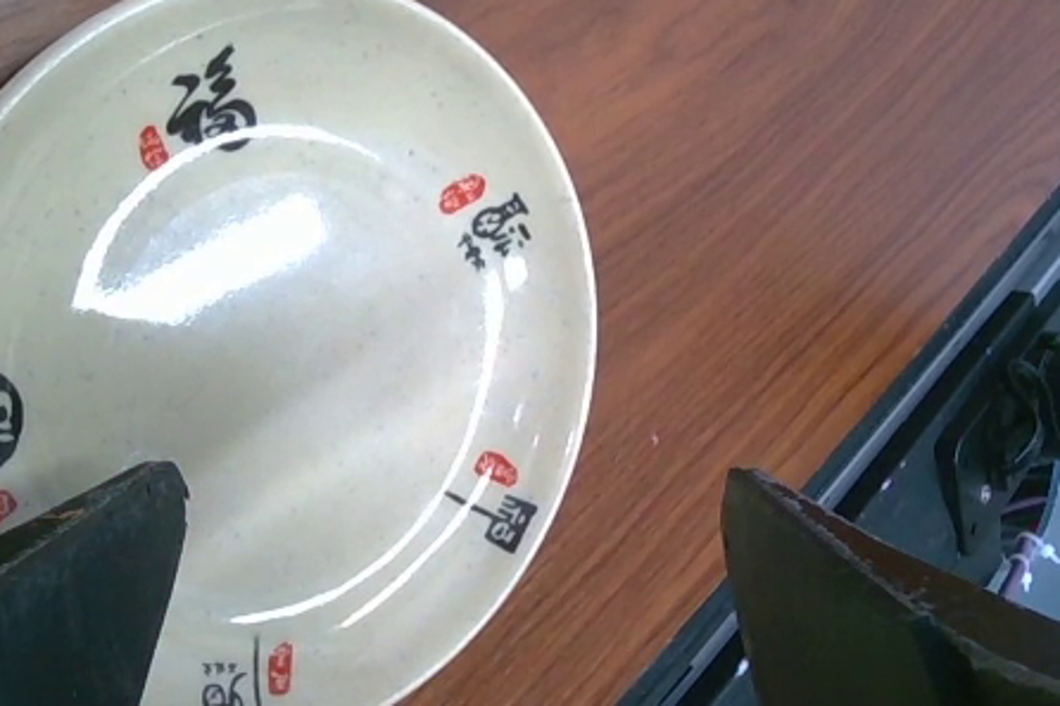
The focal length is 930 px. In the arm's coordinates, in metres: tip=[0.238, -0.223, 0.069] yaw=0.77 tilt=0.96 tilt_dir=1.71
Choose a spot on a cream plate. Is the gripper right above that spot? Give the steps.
Cream plate: at (250, 303)
Spot straight below the gripper: (277, 425)
Error right in the picture ≈ -0.006 m
Error up in the picture ≈ 0.025 m
Picture right, in the arm's axes = (cos(yaw), sin(yaw)) = (cos(0.77), sin(0.77)) = (0.718, 0.696)
Picture up, in the arm's axes = (-sin(yaw), cos(yaw)) = (-0.696, 0.718)
Move = error right × picture right + error up × picture up = -0.006 × (0.718, 0.696) + 0.025 × (-0.696, 0.718) = (-0.022, 0.014) m
New position = tip + move = (0.238, -0.223) + (-0.022, 0.014) = (0.216, -0.209) m
Distance to move = √((-0.022)² + 0.014²) = 0.026 m
Lined up (within 0.02 m)? 0.026 ≥ 0.02, so no
